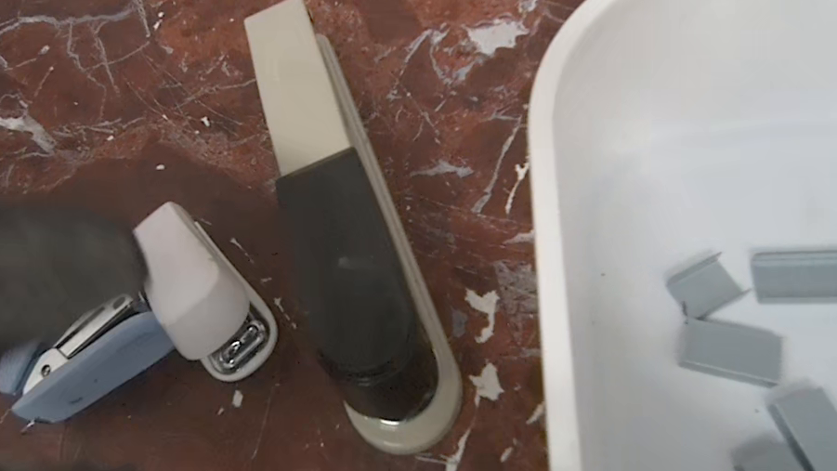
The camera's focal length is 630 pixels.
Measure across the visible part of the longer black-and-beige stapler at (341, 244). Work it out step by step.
Actual size ≈ 15.2 cm
Endpoints: (253, 15), (422, 451)
Size in pixels = √((422 - 253)² + (451 - 15)²) = 468 px
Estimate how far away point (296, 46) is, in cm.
21.3
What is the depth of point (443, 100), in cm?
23.7
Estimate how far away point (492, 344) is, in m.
0.200
